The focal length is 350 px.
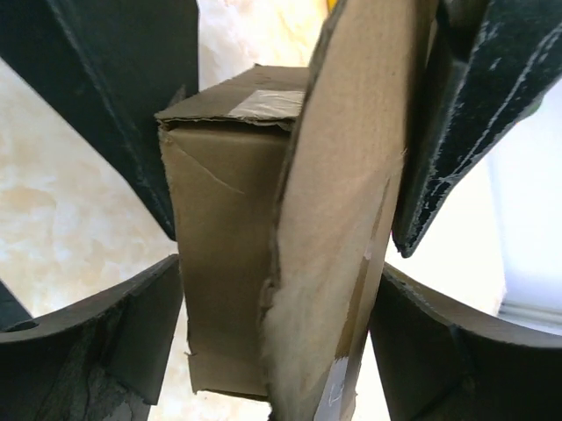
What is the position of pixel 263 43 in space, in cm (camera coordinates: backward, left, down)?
(-28.5, 1.4, -14.2)

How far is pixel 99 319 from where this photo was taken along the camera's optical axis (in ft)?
0.257

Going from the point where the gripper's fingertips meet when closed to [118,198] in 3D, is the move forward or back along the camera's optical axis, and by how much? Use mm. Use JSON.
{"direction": "forward", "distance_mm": 60}

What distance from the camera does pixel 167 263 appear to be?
127 millimetres

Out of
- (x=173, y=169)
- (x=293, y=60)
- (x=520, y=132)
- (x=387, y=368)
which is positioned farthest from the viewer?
(x=520, y=132)

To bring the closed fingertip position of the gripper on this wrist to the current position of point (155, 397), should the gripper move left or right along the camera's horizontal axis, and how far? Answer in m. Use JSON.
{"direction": "left", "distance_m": 0.037}

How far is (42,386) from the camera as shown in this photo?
0.189 ft

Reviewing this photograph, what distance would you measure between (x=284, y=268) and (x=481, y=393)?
4.3cm

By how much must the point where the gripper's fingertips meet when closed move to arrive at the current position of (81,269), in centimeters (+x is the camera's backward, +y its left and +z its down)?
(-4.6, 11.1, 1.2)

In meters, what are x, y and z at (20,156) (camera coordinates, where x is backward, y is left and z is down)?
(-0.175, 0.134, -0.029)

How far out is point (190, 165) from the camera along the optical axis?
0.079 metres

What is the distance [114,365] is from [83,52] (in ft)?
0.228

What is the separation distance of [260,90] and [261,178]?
4.2 cm

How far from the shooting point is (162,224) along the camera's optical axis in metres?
0.099

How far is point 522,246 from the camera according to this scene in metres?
0.724

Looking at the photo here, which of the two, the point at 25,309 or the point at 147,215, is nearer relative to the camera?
the point at 25,309

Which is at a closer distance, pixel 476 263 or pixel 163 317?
pixel 163 317

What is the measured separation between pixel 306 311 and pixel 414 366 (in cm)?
4.4

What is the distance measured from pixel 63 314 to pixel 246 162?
2.26 inches

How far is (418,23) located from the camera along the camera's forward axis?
6.0 centimetres

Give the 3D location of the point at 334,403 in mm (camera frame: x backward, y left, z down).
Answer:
(-95, -15, 53)

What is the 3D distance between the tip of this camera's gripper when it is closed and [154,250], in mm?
109

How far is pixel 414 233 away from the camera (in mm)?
87

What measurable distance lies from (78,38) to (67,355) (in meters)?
0.058

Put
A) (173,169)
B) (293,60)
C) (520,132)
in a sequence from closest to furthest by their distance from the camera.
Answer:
(173,169), (293,60), (520,132)

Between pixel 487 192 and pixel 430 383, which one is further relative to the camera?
pixel 487 192

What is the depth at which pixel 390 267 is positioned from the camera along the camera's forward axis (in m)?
0.124
